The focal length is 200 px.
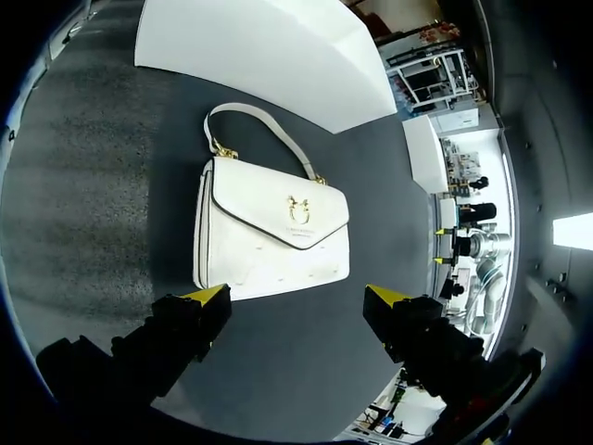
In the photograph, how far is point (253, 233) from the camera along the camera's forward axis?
17.9 cm

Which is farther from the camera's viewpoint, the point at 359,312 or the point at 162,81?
the point at 359,312

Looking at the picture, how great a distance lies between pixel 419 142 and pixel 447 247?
1706 millimetres

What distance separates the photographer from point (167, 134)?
0.18 metres

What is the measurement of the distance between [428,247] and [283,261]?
1.09 m

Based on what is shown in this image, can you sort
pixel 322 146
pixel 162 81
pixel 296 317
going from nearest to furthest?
1. pixel 162 81
2. pixel 296 317
3. pixel 322 146

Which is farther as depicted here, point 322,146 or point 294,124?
point 322,146

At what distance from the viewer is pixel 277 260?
0.19 metres

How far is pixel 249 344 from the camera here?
0.23 metres

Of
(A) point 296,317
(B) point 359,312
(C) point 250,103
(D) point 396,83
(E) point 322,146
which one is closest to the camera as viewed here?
(C) point 250,103

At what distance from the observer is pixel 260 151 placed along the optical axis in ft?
0.86

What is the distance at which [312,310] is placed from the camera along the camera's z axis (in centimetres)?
31.0

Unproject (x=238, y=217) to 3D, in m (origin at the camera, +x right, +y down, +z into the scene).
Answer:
(-0.051, -0.003, 0.167)

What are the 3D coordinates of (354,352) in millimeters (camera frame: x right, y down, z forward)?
(147, 333, 398)

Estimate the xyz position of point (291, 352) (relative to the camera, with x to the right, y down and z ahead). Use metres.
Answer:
(-0.008, 0.220, 0.274)

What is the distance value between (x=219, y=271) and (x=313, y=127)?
30.1 cm

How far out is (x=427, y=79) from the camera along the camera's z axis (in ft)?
7.78

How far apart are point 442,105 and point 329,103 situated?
470.5 centimetres

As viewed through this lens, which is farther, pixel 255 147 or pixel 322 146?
pixel 322 146

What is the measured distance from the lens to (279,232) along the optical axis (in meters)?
0.19

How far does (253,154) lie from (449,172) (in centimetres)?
592.7

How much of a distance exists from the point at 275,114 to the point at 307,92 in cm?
6.6

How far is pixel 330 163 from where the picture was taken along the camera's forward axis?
1.188 ft
